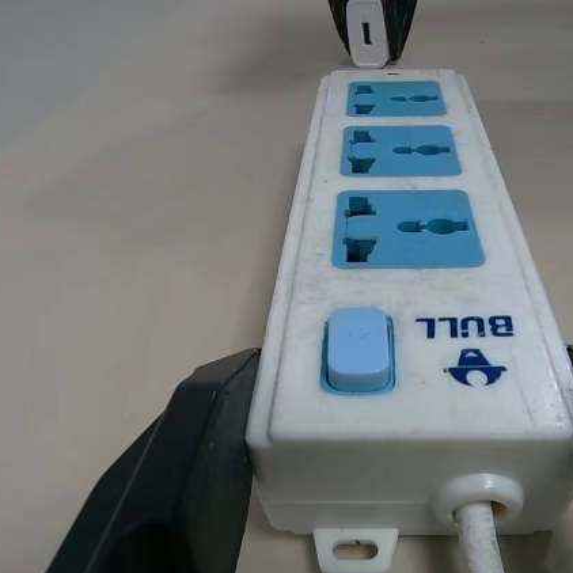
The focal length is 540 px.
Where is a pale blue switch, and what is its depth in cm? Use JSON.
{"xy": [356, 349], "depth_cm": 8.7}
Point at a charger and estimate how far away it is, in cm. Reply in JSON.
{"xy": [371, 34], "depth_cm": 20.9}
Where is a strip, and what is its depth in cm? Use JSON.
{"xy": [420, 258], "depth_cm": 11.1}
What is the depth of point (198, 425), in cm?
6.8
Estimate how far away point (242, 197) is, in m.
0.194
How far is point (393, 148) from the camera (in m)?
0.151
